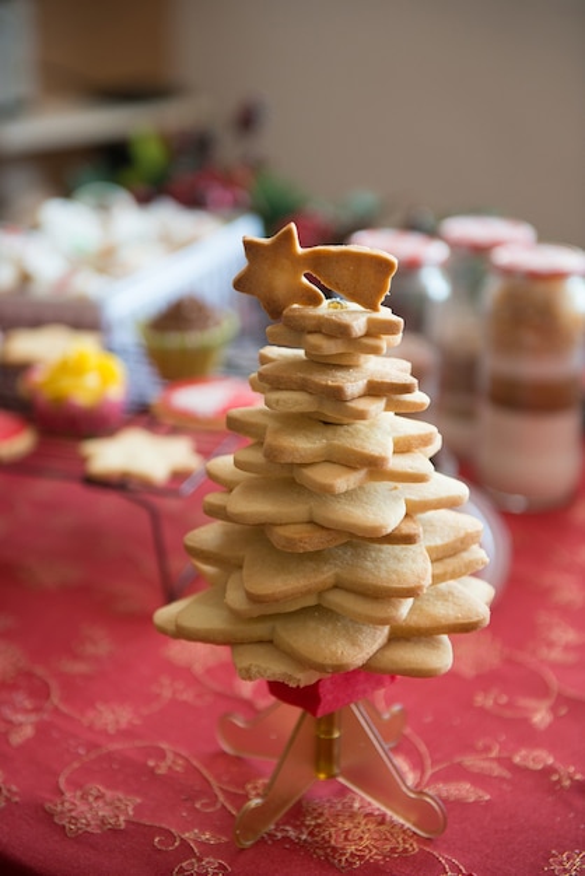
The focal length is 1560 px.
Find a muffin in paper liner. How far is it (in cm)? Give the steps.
Pixel: (188, 339)
Edges: (149, 356), (237, 319)
Span in the image = √((237 − 149)² + (356 − 319)²) = 95 px
True span ≈ 6.8 cm
Distance = focal length × true span ÷ span in the image = 1560 × 6.8 ÷ 95 = 111.7 cm
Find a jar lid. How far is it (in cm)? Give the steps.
Pixel: (403, 245)
Edges: (353, 234), (448, 255)
Span in the image = √((448 − 353)² + (255 − 234)²) = 97 px
True span ≈ 6.6 cm
Distance = focal length × true span ÷ span in the image = 1560 × 6.6 ÷ 97 = 106.1 cm
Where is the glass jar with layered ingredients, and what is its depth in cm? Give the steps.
Pixel: (466, 321)
Edges: (449, 449), (480, 217)
Span in the image = √((480 − 449)² + (449 − 217)²) = 234 px
True span ≈ 16.4 cm
Distance = focal length × true span ÷ span in the image = 1560 × 16.4 ÷ 234 = 109.3 cm
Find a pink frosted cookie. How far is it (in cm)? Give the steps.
Pixel: (203, 400)
Edges: (153, 409), (259, 393)
Span in the image = √((259 − 153)² + (409 − 393)²) = 107 px
True span ≈ 7.2 cm
Distance = focal length × true span ÷ span in the image = 1560 × 7.2 ÷ 107 = 105.0 cm
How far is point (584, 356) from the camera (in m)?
1.018
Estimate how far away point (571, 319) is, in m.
0.990
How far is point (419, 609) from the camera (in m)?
0.724
